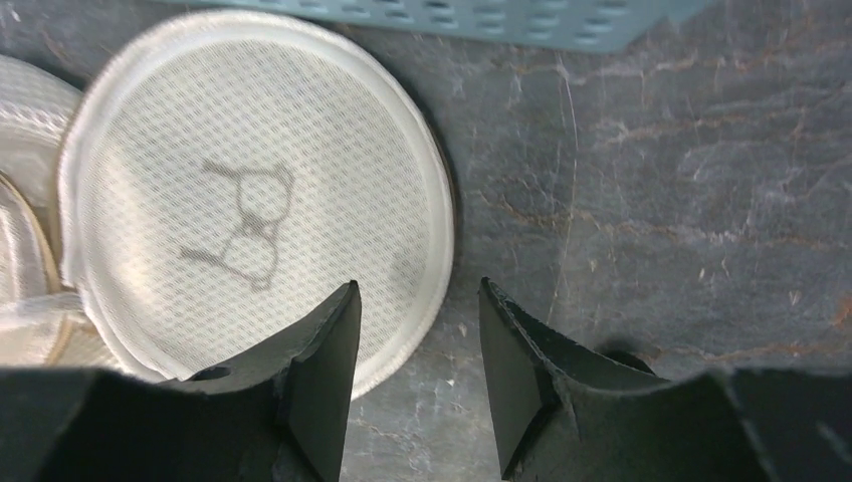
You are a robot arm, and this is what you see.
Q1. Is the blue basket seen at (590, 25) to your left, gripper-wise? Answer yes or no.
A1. No.

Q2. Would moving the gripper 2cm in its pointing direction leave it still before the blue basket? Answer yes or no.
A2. Yes.

